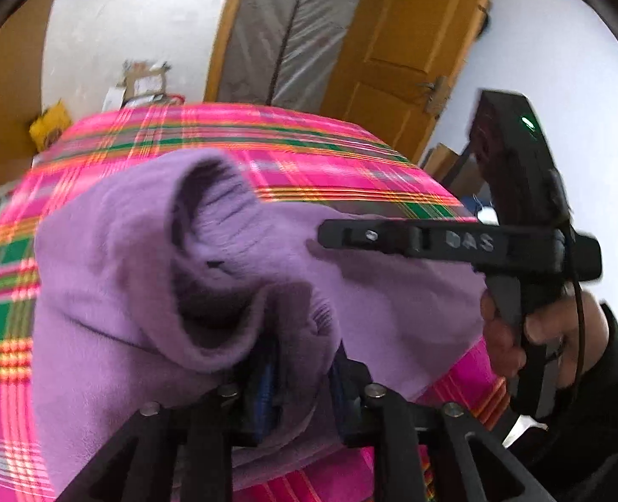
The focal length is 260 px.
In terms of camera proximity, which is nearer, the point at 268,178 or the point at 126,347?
the point at 126,347

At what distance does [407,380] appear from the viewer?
14.4 cm

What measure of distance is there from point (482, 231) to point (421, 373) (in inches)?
4.23

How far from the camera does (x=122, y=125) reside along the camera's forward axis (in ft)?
1.112

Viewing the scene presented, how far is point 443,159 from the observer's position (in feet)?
3.517

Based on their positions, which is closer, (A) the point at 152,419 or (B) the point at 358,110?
(A) the point at 152,419

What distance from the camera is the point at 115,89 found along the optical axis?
0.744 metres

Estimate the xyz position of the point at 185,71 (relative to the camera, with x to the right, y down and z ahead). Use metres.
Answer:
(-0.597, -0.909, 0.958)

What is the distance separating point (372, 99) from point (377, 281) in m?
1.305

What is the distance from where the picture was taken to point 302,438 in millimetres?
99

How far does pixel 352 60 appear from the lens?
4.346 feet

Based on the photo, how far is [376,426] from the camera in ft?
0.198

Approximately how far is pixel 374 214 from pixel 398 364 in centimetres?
21.8

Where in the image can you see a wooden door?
[412,51]

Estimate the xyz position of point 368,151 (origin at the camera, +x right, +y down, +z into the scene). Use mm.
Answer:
(141, -237, 577)

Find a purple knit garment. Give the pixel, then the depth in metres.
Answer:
(106, 297), 0.109 metres

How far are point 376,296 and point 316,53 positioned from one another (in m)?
1.808

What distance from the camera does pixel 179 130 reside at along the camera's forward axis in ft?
1.214

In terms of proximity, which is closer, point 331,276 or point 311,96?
point 331,276
